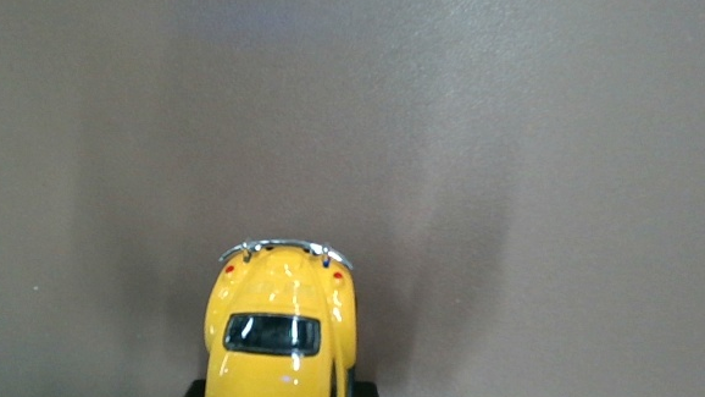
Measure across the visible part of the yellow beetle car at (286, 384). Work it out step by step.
Real span ≈ 4.1 cm
Opposite edges: (206, 382), (350, 386)
Span in the image = √((350 − 206)² + (386 − 382)²) = 144 px
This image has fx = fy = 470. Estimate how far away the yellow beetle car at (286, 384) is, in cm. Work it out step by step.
Depth = focal length × real span ÷ span in the image = 470 × 4.1 ÷ 144 = 13.4 cm
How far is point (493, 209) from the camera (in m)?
0.148
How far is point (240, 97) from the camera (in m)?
0.151
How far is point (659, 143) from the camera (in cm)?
14.2
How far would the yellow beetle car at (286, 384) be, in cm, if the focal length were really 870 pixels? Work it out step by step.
Depth = focal length × real span ÷ span in the image = 870 × 4.1 ÷ 144 = 24.8 cm
